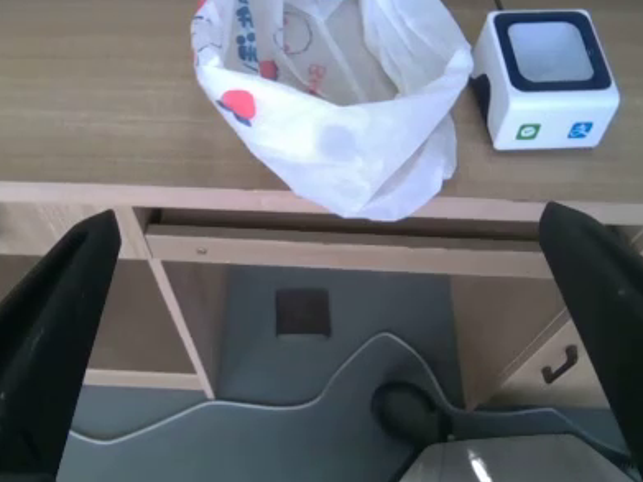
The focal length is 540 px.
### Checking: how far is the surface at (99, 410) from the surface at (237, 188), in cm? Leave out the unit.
78.1

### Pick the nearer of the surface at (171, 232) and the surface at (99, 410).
surface at (171, 232)

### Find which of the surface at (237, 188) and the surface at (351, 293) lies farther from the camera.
surface at (351, 293)

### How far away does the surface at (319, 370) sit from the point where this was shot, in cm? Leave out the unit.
109.2

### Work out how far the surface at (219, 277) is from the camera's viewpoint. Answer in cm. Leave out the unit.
105.2

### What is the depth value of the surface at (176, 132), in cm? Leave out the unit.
48.1

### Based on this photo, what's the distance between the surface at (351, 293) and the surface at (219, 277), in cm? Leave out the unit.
30.2

